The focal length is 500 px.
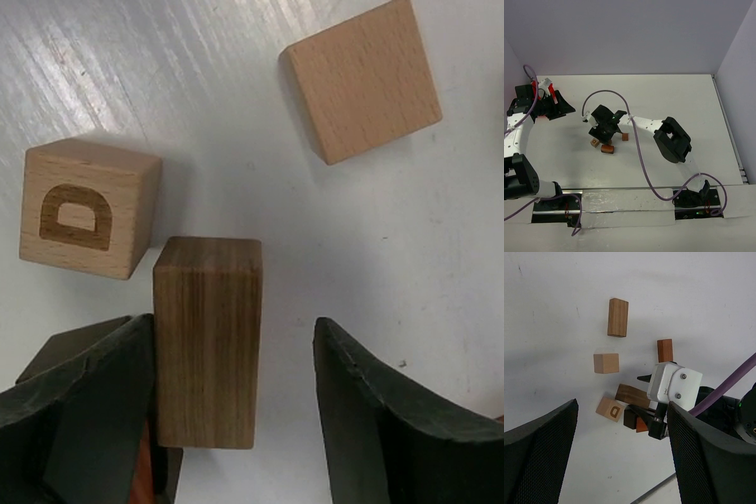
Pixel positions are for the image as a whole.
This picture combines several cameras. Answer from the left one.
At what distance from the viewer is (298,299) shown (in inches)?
6.56

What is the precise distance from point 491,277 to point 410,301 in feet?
0.092

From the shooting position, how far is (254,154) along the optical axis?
0.496 ft

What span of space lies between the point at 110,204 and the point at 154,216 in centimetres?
3.1

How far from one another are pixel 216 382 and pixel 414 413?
73 millimetres

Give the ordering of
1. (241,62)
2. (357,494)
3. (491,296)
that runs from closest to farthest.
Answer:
(357,494) < (241,62) < (491,296)

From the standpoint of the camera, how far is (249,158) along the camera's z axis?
0.152 m

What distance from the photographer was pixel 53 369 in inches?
3.94

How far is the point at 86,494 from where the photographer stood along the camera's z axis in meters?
0.086

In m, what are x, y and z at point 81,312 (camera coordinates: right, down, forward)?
(-0.058, 0.021, 0.168)

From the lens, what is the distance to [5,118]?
14.7cm

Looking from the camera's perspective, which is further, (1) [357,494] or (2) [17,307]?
(2) [17,307]

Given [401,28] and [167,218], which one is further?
[167,218]

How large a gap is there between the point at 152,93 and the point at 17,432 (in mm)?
108

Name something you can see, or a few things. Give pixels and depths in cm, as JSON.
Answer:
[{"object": "dark cuboid", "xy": [206, 331], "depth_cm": 13.5}]

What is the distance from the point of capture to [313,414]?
0.595ft

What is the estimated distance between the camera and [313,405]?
0.591 feet

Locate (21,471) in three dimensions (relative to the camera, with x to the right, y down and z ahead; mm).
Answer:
(-30, 28, 63)
